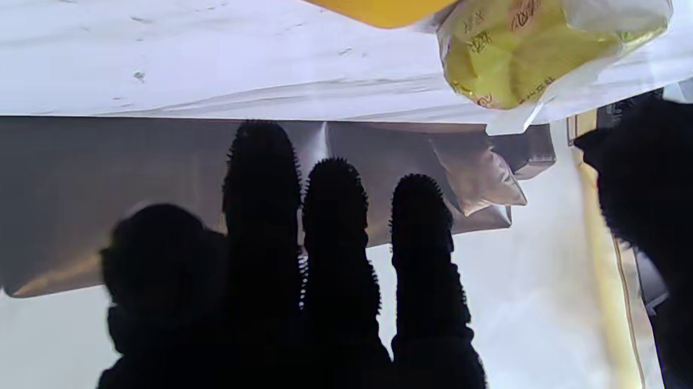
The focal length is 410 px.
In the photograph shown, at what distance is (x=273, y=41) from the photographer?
0.34 m

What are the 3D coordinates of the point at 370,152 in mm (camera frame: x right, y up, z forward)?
(38, 65, 653)

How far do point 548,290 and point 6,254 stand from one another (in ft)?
2.86

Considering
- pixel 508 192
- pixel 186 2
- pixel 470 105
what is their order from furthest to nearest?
pixel 508 192 → pixel 470 105 → pixel 186 2

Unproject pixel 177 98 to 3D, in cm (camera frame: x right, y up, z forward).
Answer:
(-17.8, 10.1, 43.0)

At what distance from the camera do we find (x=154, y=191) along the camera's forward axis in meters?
0.46

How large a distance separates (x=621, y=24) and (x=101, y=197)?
473mm

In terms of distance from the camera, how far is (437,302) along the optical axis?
10.9 centimetres

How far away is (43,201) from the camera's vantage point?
0.40 meters

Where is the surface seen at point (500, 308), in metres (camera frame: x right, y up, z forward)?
(0.279, -0.208, 0.748)

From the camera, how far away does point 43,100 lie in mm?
378

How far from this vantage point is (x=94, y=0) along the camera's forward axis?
254 mm

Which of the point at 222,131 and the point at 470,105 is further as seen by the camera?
the point at 470,105

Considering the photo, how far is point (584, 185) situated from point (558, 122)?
0.534 ft

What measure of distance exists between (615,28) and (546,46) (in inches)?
1.43

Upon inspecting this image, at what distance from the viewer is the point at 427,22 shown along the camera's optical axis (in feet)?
1.16

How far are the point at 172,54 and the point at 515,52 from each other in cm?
26.3

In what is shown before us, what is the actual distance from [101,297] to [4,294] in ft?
0.26

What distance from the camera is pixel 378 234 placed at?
62.2cm

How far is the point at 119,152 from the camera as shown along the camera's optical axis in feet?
1.49

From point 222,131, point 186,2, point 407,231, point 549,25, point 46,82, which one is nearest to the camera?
point 407,231

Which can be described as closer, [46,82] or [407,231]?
[407,231]
